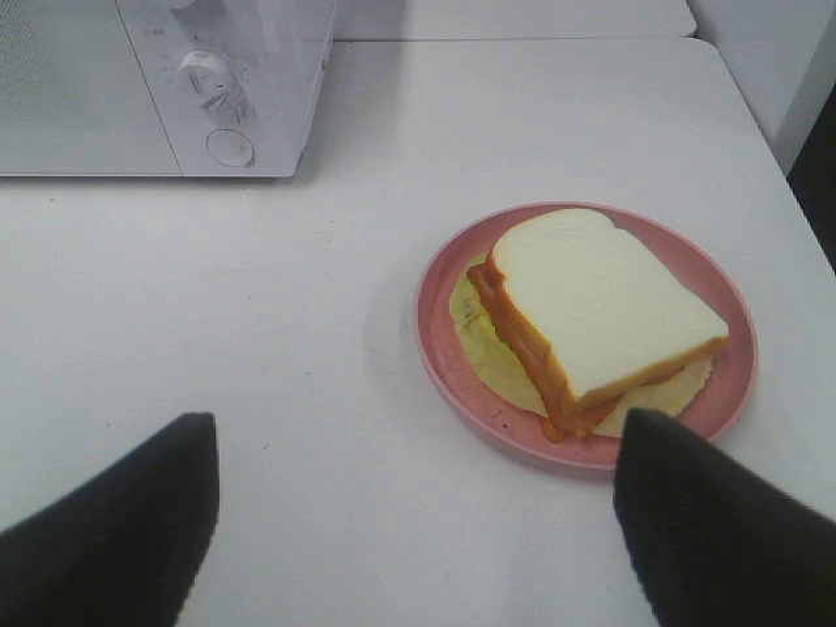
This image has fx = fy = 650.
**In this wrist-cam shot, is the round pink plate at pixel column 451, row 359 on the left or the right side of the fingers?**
right

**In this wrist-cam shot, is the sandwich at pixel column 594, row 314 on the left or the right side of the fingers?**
right

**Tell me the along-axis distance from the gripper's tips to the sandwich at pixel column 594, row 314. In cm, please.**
25.1

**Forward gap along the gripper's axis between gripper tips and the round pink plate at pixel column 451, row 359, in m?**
0.269

